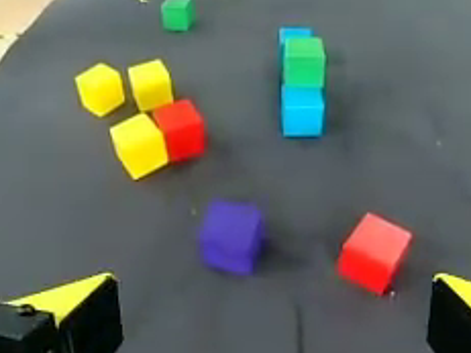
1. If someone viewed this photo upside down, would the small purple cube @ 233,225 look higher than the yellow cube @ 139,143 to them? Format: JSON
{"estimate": "yes"}
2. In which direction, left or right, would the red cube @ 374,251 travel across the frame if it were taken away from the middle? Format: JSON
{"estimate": "right"}
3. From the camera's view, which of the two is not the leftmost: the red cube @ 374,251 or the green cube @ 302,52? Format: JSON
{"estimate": "the red cube"}
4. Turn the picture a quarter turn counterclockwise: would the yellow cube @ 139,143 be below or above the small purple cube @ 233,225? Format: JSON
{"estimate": "below"}
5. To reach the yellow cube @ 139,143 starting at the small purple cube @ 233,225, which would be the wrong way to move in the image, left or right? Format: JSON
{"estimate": "right"}
